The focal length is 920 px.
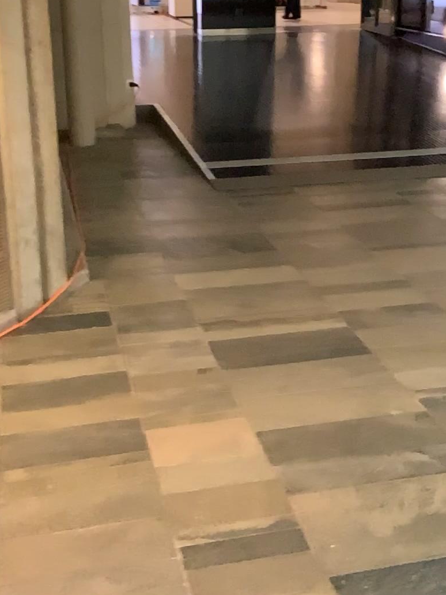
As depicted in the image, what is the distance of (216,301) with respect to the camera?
160 inches

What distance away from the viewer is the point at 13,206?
12.5 feet

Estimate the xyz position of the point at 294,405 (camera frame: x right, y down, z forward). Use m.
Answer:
(0.24, 0.36, 3.16)

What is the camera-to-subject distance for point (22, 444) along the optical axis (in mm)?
2950

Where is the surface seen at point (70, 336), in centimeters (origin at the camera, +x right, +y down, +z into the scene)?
(-61, 15, 372)

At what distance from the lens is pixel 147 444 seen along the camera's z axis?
9.61 feet

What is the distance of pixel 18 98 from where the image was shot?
3698mm

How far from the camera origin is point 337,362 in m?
3.47

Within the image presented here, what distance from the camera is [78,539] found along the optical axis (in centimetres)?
248

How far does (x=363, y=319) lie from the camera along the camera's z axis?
152 inches

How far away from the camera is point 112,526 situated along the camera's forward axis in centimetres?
253
